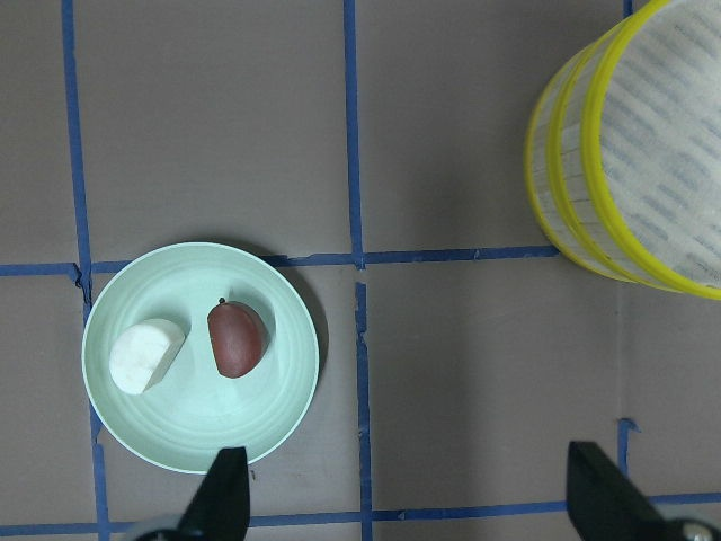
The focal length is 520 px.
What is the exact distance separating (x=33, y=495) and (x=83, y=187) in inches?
11.17

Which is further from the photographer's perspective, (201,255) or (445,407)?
(445,407)

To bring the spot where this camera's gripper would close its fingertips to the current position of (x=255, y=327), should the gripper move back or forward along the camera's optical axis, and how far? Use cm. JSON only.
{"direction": "forward", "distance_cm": 27.3}

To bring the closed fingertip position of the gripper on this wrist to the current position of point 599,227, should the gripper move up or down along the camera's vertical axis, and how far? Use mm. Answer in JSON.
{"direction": "up", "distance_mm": 89}

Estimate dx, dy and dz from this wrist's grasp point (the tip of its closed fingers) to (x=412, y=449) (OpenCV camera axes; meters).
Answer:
(0.033, 0.105, 0.320)

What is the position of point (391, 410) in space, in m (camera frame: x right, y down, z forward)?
(0.025, 0.126, 0.478)

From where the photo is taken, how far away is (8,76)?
446mm

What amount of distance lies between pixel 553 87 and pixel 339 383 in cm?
31.1

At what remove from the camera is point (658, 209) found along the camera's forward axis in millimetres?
381

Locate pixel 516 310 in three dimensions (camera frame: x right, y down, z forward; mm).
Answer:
(139, 34, 474)

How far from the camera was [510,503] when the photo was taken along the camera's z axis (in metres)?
0.49

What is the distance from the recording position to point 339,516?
1.586 ft

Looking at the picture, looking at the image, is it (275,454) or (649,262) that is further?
(275,454)

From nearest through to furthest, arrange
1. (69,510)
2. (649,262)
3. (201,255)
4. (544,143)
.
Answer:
1. (649,262)
2. (544,143)
3. (201,255)
4. (69,510)

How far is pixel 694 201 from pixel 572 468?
12.58 inches

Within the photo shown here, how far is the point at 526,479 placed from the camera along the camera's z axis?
0.48 m

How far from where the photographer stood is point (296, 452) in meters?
0.48

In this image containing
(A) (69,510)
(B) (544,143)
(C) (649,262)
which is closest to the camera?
(C) (649,262)

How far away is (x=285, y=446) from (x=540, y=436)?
0.23 m

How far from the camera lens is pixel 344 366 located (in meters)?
0.47

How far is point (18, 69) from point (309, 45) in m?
0.25

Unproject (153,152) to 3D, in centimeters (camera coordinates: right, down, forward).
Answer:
(-18.3, -10.4, 45.5)

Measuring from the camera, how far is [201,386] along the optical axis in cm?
46.7

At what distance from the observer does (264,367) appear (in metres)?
0.47

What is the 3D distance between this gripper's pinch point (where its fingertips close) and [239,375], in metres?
0.29

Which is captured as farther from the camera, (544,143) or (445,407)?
(445,407)

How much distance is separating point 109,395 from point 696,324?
53.0 centimetres
